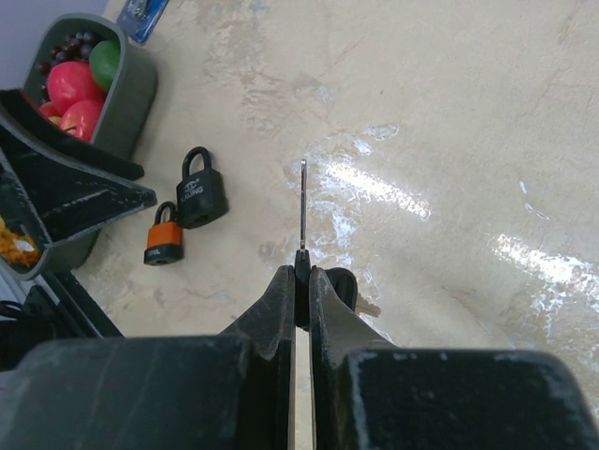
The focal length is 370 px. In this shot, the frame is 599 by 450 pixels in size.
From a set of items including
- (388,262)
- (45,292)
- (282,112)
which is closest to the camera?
(388,262)

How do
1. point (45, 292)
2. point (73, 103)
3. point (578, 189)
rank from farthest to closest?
point (45, 292) > point (73, 103) > point (578, 189)

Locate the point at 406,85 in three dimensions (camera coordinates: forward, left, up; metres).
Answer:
(0.308, -0.084, 0.121)

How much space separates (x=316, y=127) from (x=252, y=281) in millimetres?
160

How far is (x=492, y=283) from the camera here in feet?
0.826

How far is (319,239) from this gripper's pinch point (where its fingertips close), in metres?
0.177

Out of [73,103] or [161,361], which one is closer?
[161,361]

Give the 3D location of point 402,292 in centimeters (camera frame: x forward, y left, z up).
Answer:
(28.2, -7.3, -4.7)

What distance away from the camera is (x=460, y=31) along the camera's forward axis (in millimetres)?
291

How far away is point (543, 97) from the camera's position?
0.254m

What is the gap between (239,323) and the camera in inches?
3.46

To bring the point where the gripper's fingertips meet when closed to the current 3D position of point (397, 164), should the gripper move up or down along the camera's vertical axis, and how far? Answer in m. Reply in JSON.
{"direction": "up", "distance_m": 0.072}

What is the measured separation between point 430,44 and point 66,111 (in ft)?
1.403

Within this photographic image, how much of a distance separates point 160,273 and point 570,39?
0.431m

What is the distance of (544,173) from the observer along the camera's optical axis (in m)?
0.246

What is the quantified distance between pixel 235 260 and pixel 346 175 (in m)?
0.140

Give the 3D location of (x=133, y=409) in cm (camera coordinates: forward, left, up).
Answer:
(3.0, 1.4, -1.5)

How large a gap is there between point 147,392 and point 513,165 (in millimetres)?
283

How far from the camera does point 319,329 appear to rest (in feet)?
0.274

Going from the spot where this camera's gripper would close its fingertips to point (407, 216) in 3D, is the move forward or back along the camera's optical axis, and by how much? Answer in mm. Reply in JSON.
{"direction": "forward", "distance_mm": 140}

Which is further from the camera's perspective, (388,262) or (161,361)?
(388,262)

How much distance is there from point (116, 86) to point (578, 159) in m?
0.457

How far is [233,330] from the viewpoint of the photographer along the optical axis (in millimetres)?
84

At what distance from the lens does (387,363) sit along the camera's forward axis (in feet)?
0.107

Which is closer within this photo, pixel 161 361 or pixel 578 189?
pixel 161 361

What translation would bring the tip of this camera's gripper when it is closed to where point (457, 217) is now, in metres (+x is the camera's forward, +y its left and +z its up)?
(0.121, -0.112, 0.027)

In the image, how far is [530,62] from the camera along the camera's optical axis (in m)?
0.262
